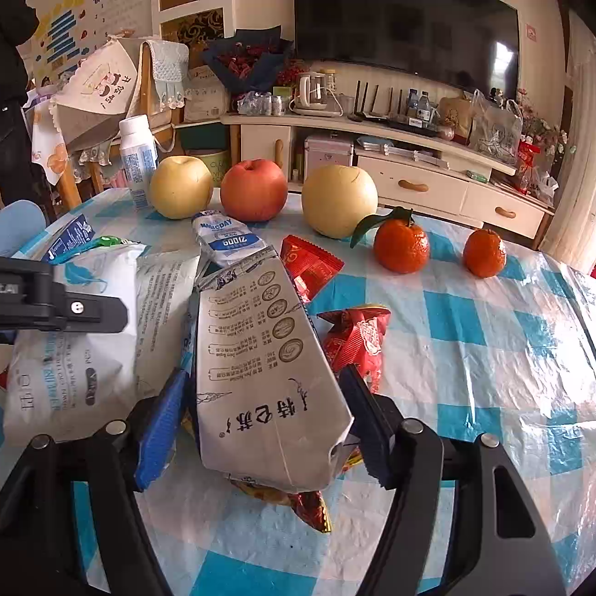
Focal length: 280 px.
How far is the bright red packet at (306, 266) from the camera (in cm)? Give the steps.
Physical size ≈ 4.7 cm
Edge pixels: (282, 242), (325, 284)
Apparent size = sqrt((325 - 282)^2 + (284 - 242)^2) = 60 px
Depth = focal length * physical size / apparent size = 280 * 4.7 / 60 = 21.9 cm
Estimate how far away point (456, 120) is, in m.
0.930
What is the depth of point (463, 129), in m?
0.929
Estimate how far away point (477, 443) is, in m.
0.059
